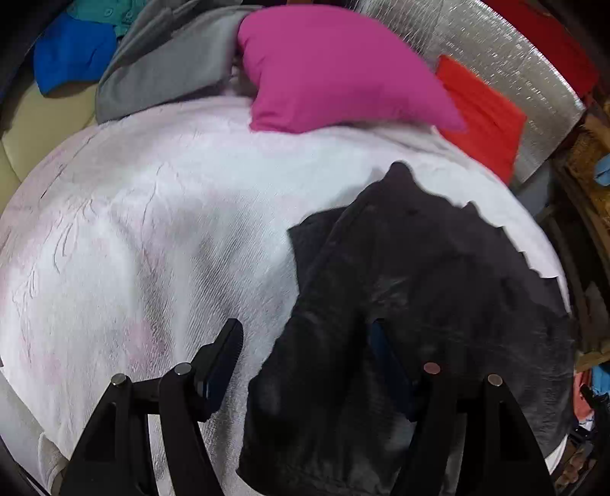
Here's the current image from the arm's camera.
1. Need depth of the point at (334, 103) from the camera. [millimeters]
268 millimeters
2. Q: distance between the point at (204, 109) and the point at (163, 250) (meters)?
0.255 meters
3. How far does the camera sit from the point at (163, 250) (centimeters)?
16.2 centimeters
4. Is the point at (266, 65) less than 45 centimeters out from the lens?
Yes
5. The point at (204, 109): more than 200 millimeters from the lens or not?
Yes
